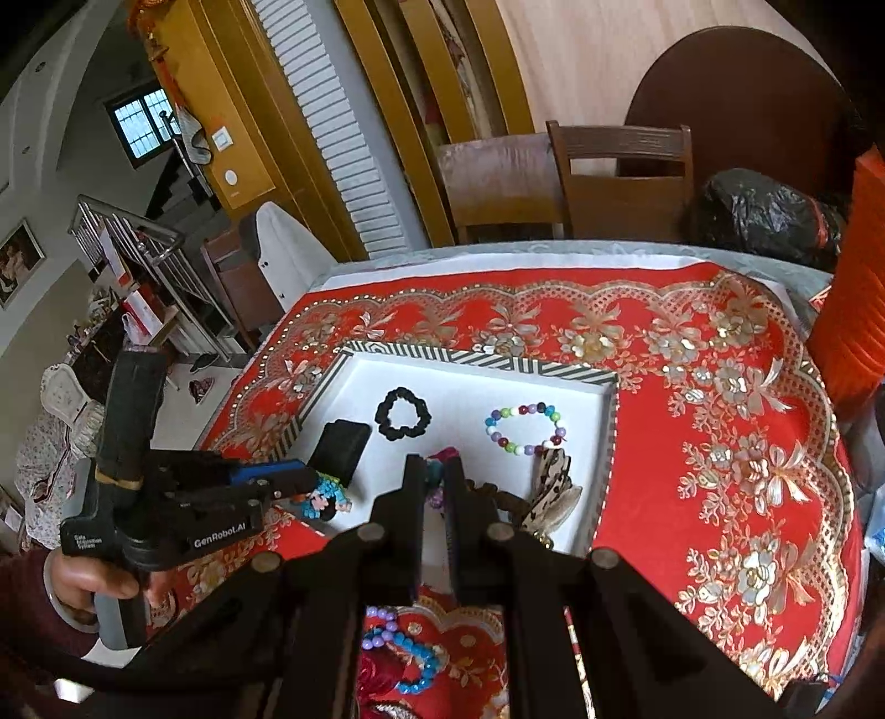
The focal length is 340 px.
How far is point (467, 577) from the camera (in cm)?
6.7
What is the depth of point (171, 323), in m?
2.077
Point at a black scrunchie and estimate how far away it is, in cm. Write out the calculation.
Position in the image: (382, 415)
Opposite edges: (387, 438), (416, 397)
Size in the image = √((416 - 387)² + (438 - 397)²) = 50 px
Actual size ≈ 5.6 cm
Depth = focal length · actual size / size in the image = 340 · 5.6 / 50 = 38.1 cm
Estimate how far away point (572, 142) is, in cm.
62.7
